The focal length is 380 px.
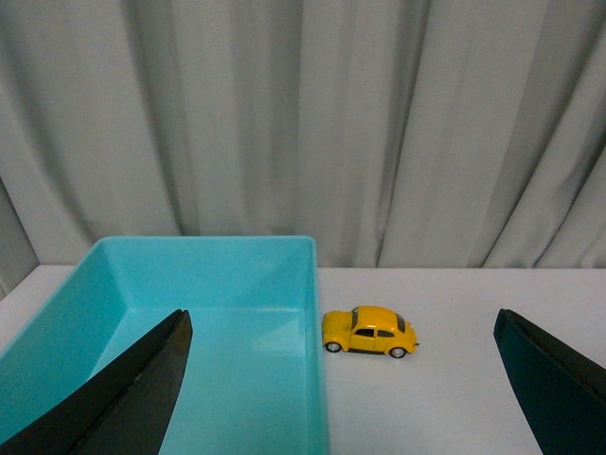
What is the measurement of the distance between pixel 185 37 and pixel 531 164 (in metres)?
0.431

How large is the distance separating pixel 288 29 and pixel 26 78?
11.48 inches

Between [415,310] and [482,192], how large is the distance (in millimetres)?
171

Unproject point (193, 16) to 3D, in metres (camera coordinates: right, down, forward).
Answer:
(-0.105, -0.209, 0.362)

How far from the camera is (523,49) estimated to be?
1.240ft

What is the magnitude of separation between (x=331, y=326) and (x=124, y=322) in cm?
24.8

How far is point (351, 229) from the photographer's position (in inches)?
20.05

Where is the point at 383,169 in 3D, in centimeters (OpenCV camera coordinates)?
(9.6, -7.6, 45.4)

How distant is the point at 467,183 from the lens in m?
0.466

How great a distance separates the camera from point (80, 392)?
0.069 metres

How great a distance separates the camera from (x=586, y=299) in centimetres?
50.5

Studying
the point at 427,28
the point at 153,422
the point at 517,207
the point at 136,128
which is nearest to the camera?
the point at 153,422

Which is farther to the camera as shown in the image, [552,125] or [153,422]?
[552,125]

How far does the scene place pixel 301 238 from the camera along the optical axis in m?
0.423

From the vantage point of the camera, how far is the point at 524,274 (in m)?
0.549

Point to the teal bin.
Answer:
(189, 283)

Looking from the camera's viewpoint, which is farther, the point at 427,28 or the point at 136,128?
the point at 136,128

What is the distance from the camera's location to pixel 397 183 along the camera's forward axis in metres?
0.462
